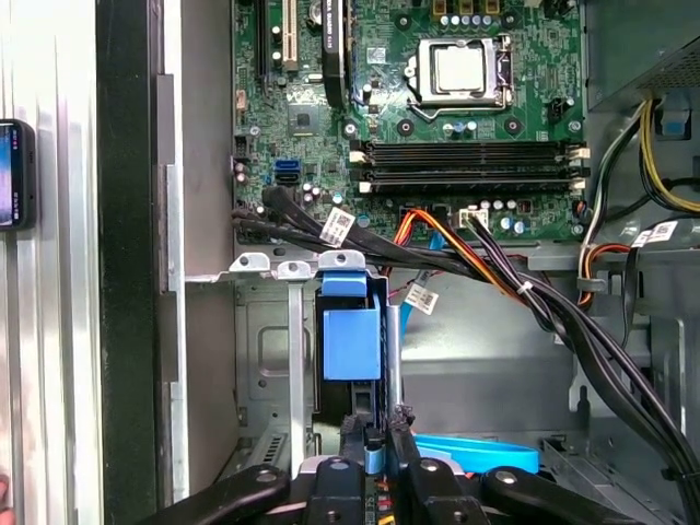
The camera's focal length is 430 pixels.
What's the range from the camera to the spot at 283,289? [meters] 0.315 m
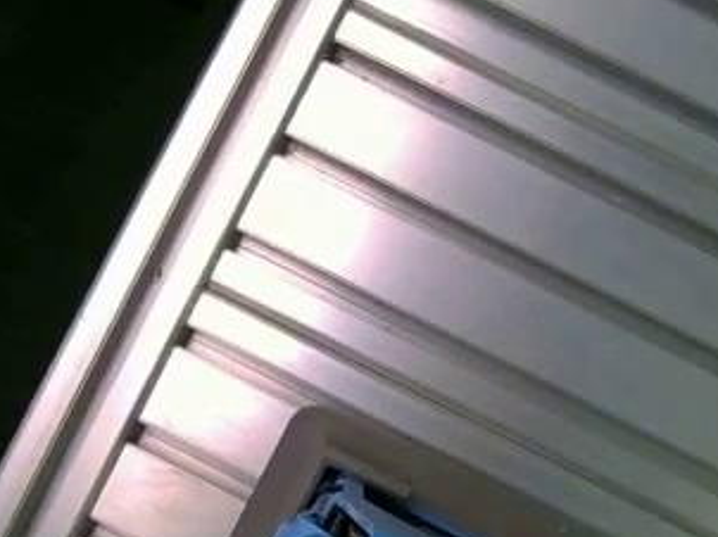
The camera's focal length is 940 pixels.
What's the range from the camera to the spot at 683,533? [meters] 0.336 m
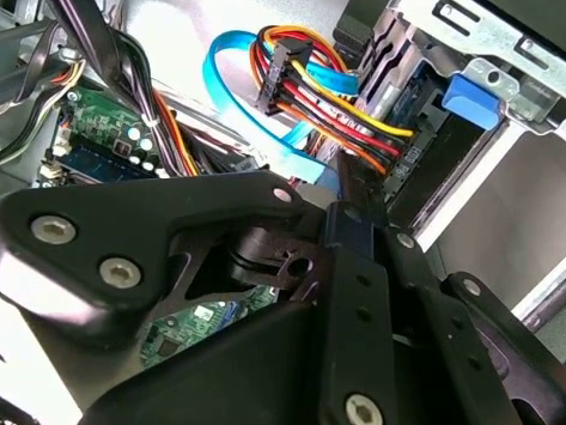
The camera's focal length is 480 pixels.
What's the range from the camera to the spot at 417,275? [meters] 0.111 m
